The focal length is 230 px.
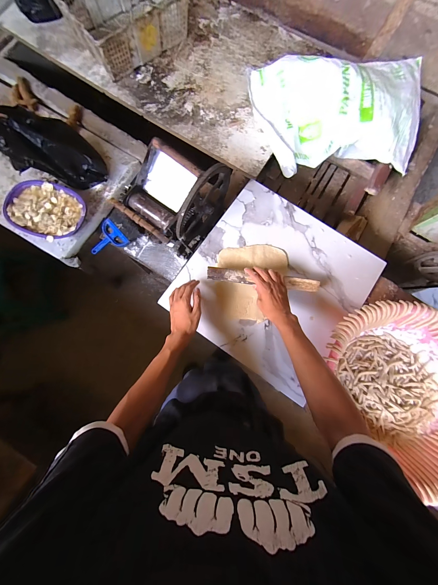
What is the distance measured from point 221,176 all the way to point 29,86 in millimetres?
1124

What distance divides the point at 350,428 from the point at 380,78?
1.203 metres

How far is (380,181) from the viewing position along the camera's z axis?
905 mm

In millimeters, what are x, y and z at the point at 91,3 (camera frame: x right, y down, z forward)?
(-566, -1278, 999)

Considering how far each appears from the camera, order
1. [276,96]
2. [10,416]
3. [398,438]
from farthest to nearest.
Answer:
[10,416] > [276,96] > [398,438]

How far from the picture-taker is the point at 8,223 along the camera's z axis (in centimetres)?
92.9

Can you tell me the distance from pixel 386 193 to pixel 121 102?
4.231 ft

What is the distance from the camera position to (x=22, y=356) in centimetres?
133.8

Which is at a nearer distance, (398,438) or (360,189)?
(398,438)

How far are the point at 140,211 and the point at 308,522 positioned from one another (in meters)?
0.767

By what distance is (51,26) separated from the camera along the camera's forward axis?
3.404 ft

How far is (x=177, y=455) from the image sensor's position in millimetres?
313

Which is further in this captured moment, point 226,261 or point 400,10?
point 400,10

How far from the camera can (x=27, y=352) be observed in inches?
53.32

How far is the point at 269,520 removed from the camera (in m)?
0.236

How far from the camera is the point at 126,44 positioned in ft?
3.064

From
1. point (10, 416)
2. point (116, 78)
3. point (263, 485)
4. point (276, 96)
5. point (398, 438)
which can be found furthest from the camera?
point (10, 416)

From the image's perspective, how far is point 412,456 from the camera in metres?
0.557

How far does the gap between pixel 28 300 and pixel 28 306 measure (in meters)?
0.039

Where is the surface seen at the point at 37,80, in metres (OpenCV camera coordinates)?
(-0.845, -0.986, 1.051)

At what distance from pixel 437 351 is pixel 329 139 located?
83.9 centimetres

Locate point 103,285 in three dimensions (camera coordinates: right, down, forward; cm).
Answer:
(-73.0, -4.4, 142.3)

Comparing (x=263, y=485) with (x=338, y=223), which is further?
(x=338, y=223)
